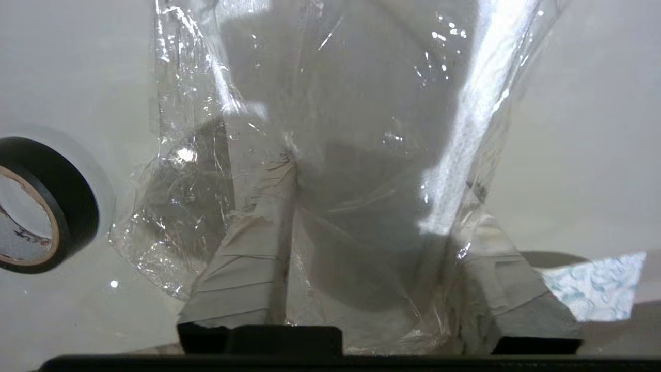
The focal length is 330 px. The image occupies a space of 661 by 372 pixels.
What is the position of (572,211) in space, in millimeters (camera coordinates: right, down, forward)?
(214, 22, 294)

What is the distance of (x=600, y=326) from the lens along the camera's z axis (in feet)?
1.089

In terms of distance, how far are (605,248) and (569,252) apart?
3.2 cm

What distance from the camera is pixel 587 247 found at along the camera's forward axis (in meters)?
0.303

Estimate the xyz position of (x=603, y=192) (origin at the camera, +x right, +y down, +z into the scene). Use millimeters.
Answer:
(237, 5, 287)

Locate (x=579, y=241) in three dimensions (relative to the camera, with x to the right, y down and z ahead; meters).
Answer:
(0.226, 0.050, 0.302)

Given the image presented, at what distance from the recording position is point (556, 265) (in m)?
0.311

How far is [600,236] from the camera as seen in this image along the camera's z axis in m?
0.300

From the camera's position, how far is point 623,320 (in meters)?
0.330

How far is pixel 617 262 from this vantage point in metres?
0.307

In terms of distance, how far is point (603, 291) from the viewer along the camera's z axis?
0.317 metres

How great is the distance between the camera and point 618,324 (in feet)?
1.085

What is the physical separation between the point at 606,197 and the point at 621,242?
0.166 ft

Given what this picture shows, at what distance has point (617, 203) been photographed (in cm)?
29.1

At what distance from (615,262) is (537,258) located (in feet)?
0.238
